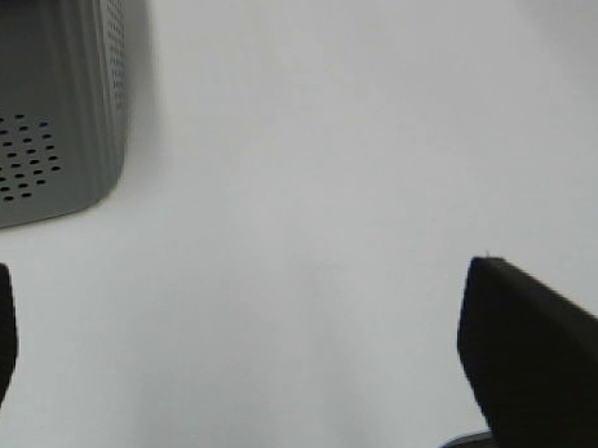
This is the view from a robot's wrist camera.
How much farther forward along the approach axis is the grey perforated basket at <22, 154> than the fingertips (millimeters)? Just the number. 230
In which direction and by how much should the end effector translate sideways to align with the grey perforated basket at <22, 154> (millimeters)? left by 116
